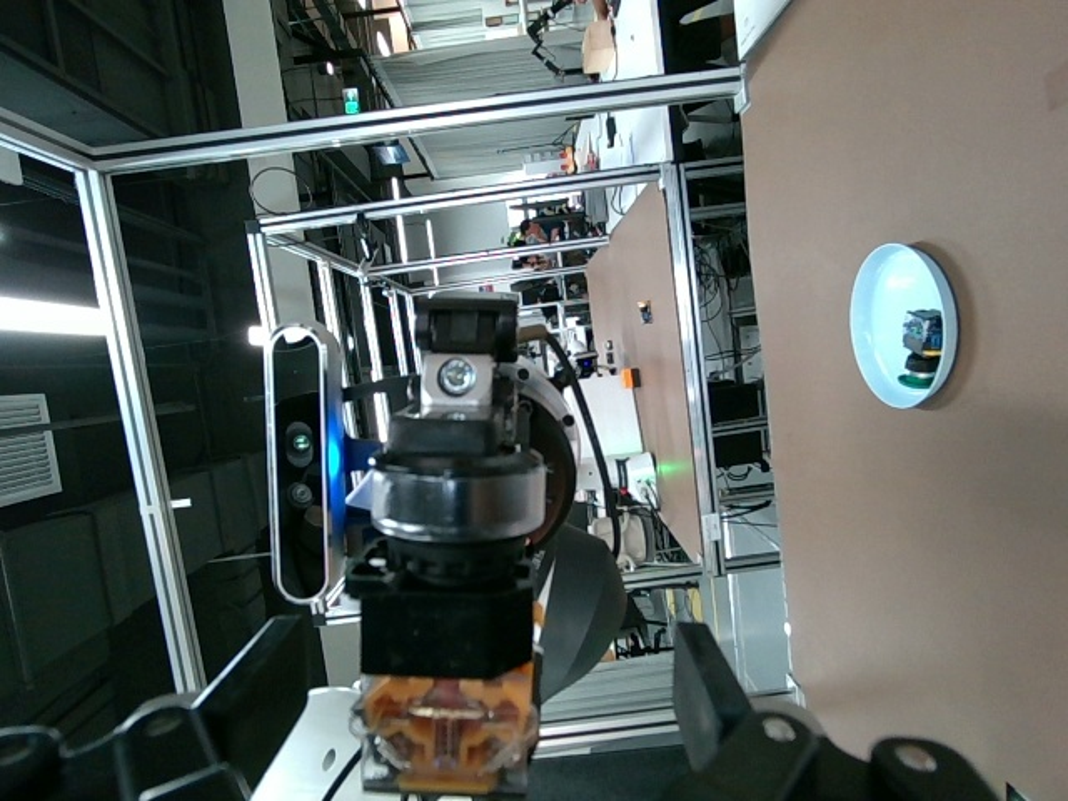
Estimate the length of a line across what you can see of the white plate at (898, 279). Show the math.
Actual size ≈ 17.7 cm
Edges: (903, 246), (903, 408)
Size in pixels = 408 - 246 = 162 px
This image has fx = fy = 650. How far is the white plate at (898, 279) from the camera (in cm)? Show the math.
Depth = focal length · actual size / size in pixels = 650 · 17.7 / 162 = 71.0 cm
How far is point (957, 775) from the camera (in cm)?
9.3
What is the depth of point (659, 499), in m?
2.427
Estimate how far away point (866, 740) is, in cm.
94.2
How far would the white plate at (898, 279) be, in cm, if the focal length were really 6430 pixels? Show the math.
Depth = focal length · actual size / size in pixels = 6430 · 17.7 / 162 = 702.5 cm
